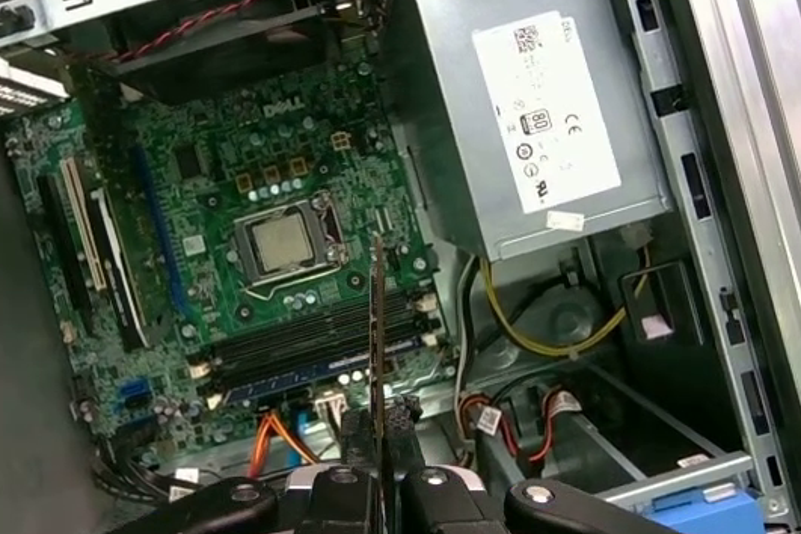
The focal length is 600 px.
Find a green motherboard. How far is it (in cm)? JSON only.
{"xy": [205, 228], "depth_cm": 38.8}
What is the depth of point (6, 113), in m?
0.373
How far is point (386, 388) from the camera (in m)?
0.385
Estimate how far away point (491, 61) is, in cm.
24.7
